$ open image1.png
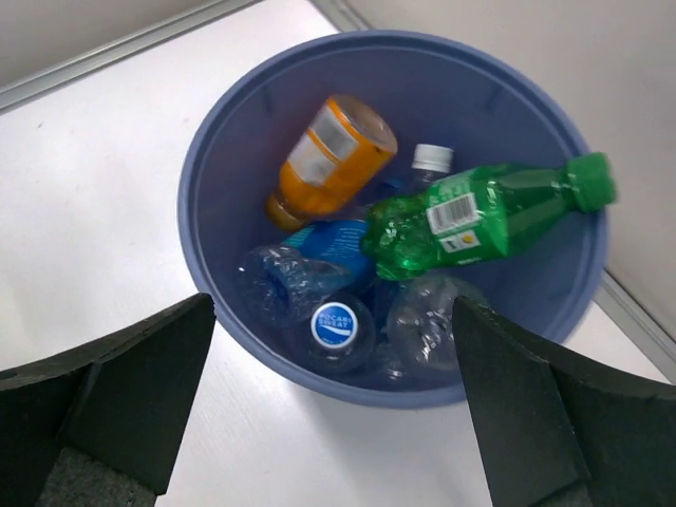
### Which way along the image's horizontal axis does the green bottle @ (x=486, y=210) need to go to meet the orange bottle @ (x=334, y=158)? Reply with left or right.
left

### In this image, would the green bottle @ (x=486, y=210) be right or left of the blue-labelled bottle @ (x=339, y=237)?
right

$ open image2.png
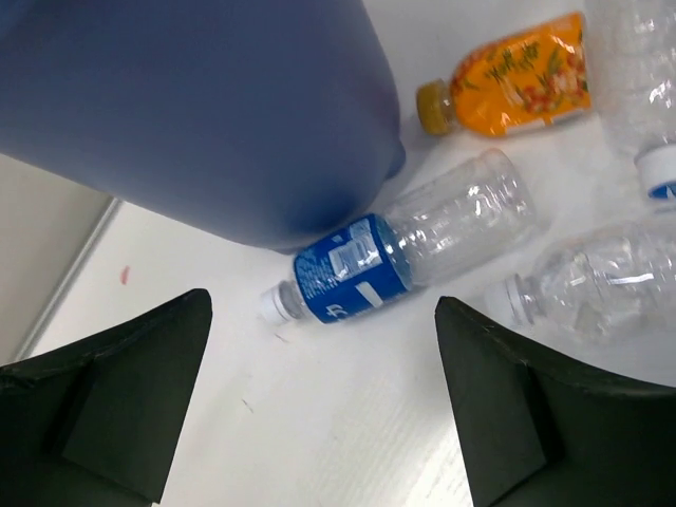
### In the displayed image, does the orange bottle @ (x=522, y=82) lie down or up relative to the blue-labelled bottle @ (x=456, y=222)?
up

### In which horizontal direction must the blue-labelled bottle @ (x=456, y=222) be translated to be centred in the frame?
left

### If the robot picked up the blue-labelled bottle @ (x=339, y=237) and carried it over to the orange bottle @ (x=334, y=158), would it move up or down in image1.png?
up

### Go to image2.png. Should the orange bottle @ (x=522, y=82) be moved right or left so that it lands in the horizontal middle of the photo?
left

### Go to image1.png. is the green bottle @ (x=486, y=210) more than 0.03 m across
yep

